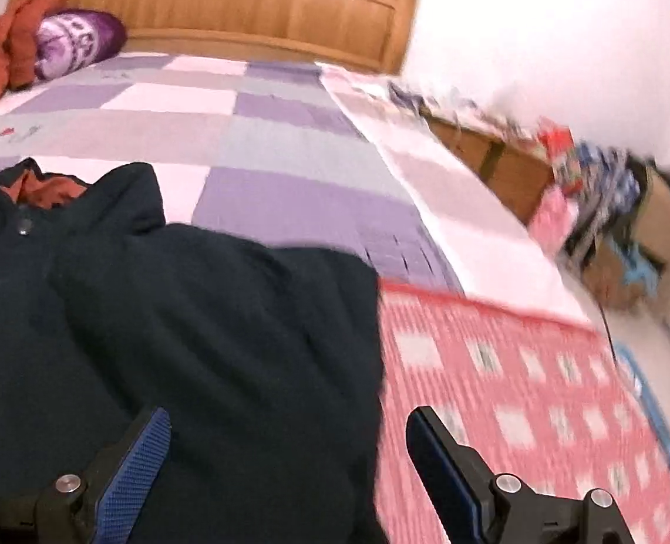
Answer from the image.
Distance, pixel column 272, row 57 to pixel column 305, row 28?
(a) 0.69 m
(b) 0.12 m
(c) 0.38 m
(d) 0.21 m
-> (d) 0.21 m
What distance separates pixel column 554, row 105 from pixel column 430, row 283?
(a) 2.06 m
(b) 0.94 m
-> (a) 2.06 m
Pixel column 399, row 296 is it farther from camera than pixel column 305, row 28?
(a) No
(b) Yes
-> (a) No
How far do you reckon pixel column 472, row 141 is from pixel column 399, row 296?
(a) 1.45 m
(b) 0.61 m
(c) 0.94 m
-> (a) 1.45 m
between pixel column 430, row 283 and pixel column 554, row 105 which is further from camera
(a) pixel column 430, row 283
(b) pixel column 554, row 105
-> (b) pixel column 554, row 105
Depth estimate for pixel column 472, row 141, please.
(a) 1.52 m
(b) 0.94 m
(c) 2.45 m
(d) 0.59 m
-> (a) 1.52 m
